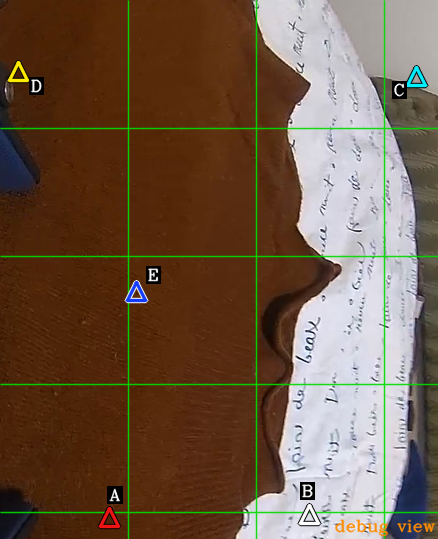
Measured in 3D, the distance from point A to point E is 3.5in.
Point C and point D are 40.3in apart.
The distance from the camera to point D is 5.7in.
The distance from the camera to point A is 6.0in.
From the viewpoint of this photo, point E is 7.2in away.
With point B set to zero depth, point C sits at 24.0in.
